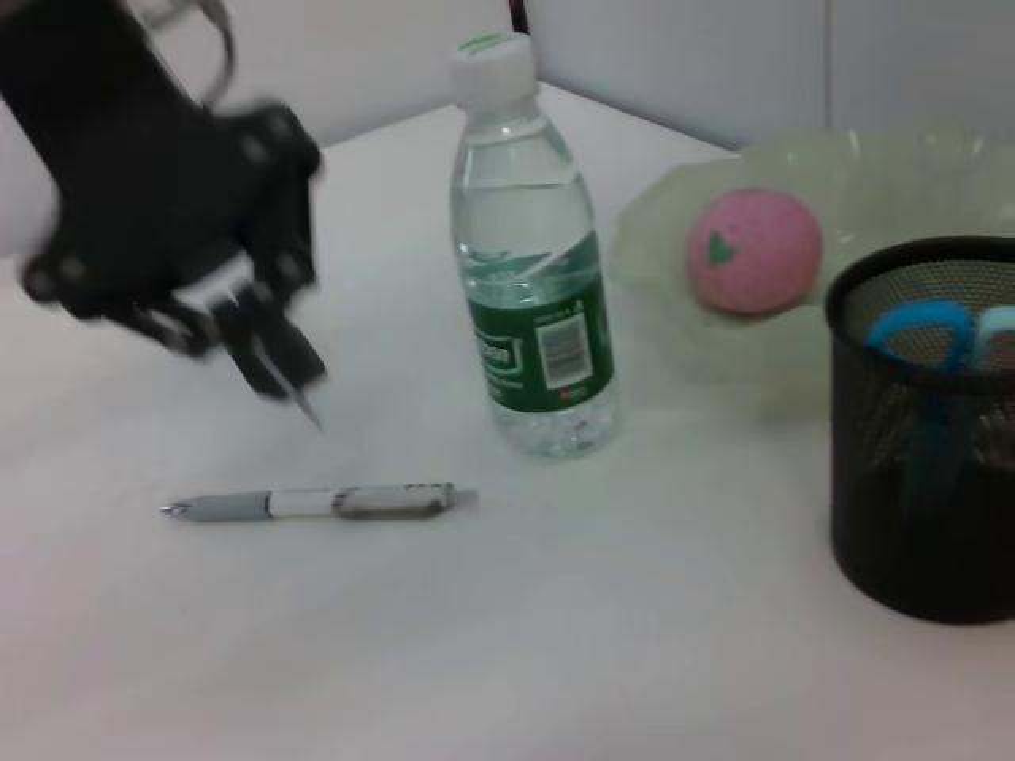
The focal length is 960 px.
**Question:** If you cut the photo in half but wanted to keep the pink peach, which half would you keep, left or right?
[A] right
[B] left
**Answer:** A

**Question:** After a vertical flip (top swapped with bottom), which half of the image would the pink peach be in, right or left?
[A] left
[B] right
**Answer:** B

